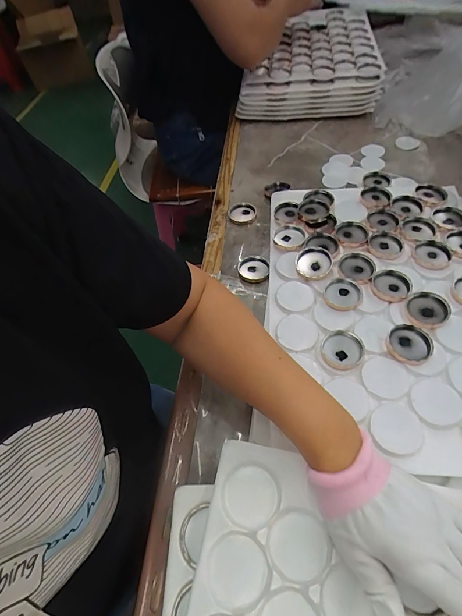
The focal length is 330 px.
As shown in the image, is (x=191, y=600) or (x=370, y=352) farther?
(x=370, y=352)

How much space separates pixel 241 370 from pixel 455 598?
0.704 feet

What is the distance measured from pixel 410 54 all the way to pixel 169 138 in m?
0.672

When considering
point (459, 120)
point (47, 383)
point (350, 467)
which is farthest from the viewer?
point (459, 120)

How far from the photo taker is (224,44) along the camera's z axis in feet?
2.279

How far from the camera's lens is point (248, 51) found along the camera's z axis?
2.113 feet

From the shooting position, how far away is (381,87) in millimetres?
706

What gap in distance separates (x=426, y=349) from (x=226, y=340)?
0.241 meters

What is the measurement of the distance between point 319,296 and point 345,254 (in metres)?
0.081

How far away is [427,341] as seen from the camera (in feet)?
1.272

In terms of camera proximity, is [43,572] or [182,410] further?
[182,410]

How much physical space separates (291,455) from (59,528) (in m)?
0.196

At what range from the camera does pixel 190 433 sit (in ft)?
1.257

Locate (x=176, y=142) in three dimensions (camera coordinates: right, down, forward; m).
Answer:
(-0.149, -0.451, 0.911)

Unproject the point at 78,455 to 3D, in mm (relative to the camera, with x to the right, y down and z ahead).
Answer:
(-106, 102, 231)

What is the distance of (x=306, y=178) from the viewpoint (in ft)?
2.196

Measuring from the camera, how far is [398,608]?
0.231 m

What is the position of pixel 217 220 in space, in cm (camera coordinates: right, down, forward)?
(-2.3, -15.4, 58.9)

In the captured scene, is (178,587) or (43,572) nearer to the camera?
(43,572)

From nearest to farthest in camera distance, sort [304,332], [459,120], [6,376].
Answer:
[6,376] → [304,332] → [459,120]

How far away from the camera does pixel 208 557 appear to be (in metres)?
0.290

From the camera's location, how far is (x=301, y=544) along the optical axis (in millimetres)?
287

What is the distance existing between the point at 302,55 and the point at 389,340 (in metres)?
0.769
